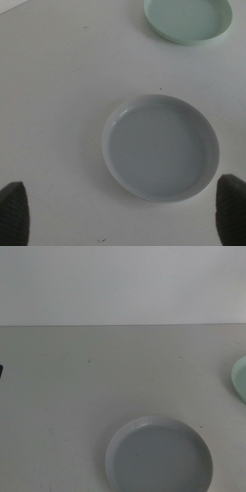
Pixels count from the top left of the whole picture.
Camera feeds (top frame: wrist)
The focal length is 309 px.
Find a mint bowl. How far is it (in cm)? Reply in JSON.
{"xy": [188, 17], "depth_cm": 68.7}
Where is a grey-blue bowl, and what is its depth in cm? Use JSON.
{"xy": [161, 146], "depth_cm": 50.8}
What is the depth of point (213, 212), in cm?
45.8
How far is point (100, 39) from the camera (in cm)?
64.1
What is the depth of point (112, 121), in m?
0.52
